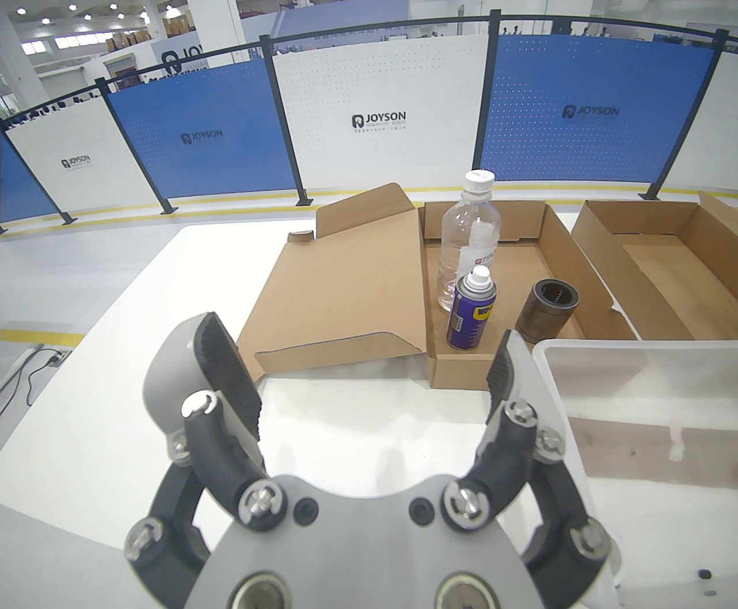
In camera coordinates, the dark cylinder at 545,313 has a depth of 31.1 cm.
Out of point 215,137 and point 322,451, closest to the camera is point 322,451.
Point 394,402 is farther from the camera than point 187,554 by 25.9 cm.
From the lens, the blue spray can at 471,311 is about 30.2 cm away.
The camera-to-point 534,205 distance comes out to 45.4 cm.
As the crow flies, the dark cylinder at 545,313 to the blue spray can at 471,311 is 9.1 cm.
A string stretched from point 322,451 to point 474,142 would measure 246.1 cm.
